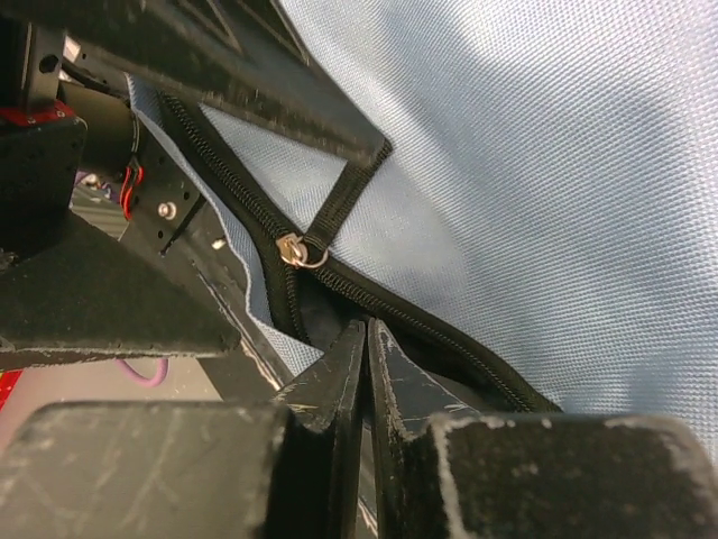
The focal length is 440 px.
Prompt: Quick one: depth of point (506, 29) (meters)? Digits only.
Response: 0.112

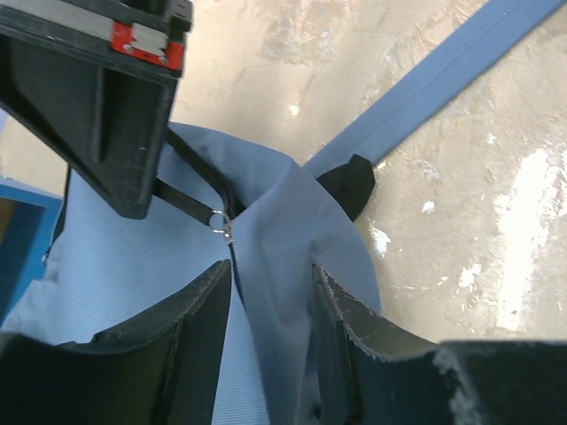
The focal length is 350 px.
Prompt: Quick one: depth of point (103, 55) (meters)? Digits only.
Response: 0.106

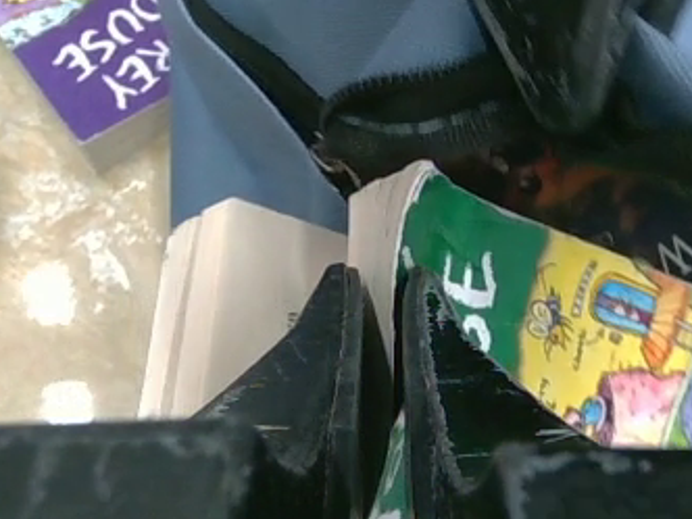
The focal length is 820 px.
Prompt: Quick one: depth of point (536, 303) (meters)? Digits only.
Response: 0.152

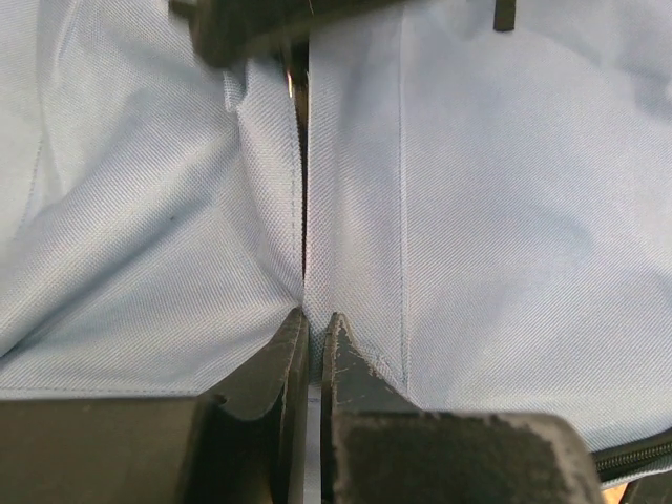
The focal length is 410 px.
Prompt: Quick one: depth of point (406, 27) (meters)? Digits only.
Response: 0.192

